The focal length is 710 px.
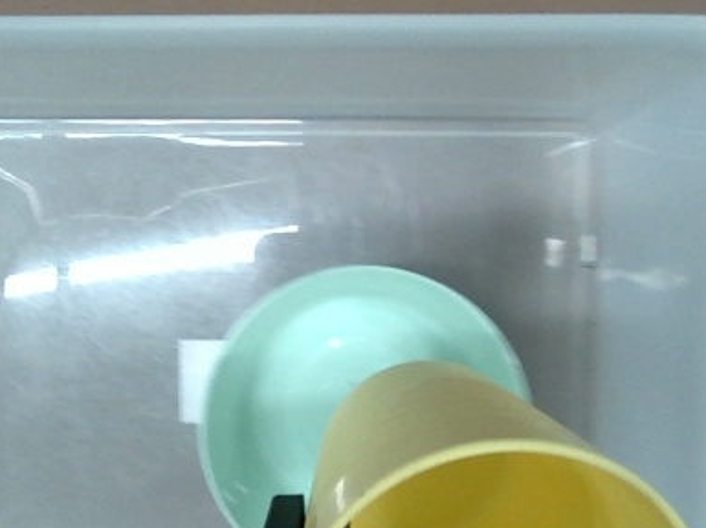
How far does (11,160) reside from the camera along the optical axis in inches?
11.66

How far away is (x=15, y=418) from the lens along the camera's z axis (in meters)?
0.300

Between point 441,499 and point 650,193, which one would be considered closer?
point 441,499

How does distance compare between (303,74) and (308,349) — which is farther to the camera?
(308,349)

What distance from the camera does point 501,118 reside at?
29.7 centimetres

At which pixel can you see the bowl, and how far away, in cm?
(310, 382), 29.7 cm

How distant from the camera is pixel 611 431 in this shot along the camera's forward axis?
29.0 cm

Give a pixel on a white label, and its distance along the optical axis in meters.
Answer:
(189,382), 0.301 meters

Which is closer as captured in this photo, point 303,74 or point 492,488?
point 492,488

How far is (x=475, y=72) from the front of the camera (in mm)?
238

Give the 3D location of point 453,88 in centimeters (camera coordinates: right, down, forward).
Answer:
(3.6, -6.2, 25.7)

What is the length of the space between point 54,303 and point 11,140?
7.0cm

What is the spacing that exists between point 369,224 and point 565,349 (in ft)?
0.326

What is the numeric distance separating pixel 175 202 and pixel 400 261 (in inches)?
3.84

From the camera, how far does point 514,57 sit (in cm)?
22.2

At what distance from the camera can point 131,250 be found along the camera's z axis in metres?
0.298

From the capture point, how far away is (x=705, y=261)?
0.223 m

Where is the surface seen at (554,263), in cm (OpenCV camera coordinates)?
(8.5, 0.0, 30.1)

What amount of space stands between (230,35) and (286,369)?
0.468ft
